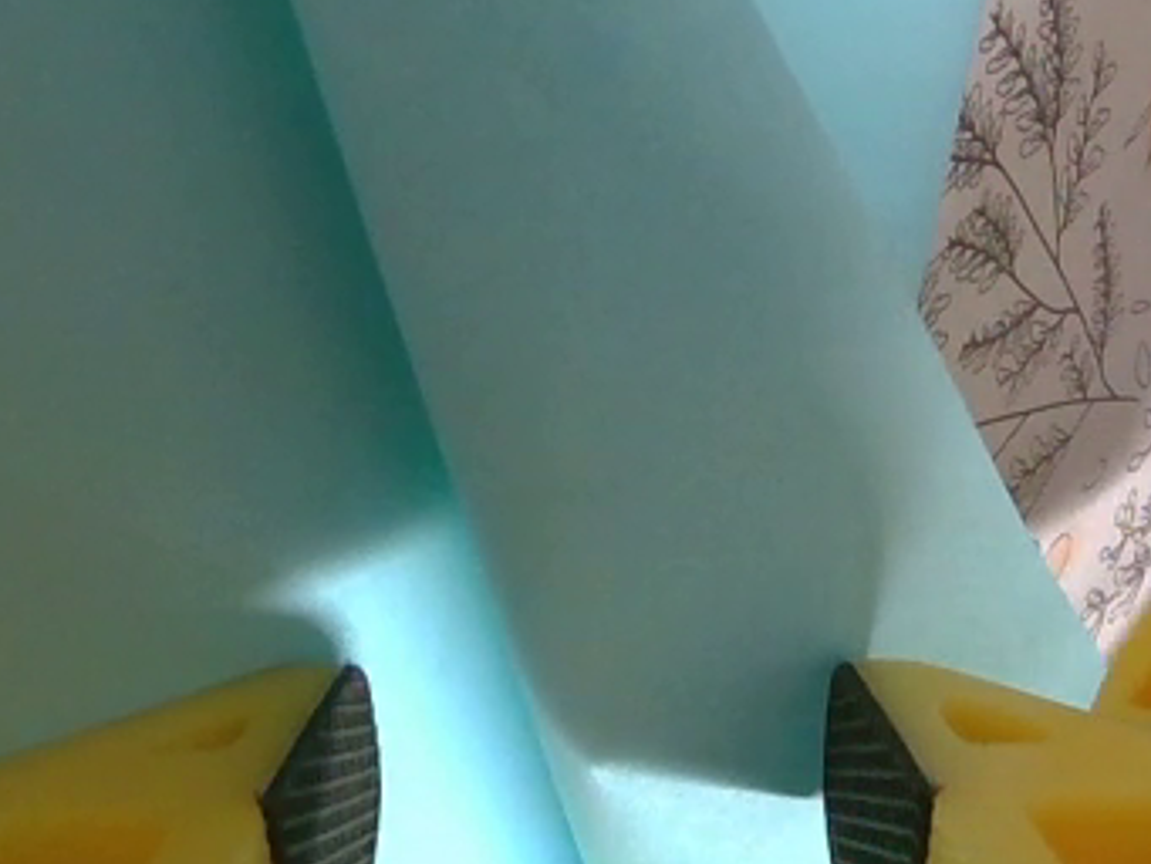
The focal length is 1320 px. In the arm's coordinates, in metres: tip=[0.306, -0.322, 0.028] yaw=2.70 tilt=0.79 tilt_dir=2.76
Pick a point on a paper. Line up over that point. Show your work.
Paper: at (106, 457)
Where the gripper would land: (578, 706)
Gap right in the picture ≈ -0.026 m
Gap up in the picture ≈ 0.029 m
Picture right, in the arm's axes = (cos(yaw), sin(yaw)) = (cos(2.70), sin(2.70)) = (-0.904, 0.427)
Picture up, in the arm's axes = (-sin(yaw), cos(yaw)) = (-0.427, -0.904)
Move = gap right × picture right + gap up × picture up = -0.026 × (-0.904, 0.427) + 0.029 × (-0.427, -0.904) = (0.011, -0.037) m
New position = tip + move = (0.306, -0.322) + (0.011, -0.037) = (0.317, -0.359) m
Distance to move = √(0.011² + (-0.037)²) = 0.039 m
Lined up already (within 0.02 m)? 0.039 ≥ 0.02, so no
